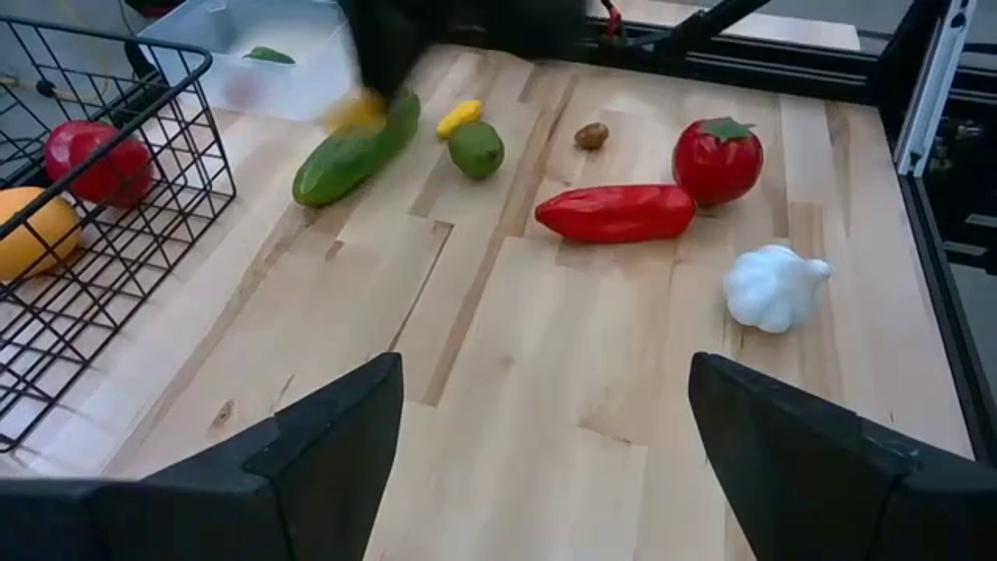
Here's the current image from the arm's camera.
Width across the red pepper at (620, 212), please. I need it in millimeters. 44
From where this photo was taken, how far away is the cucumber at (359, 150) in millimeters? 430
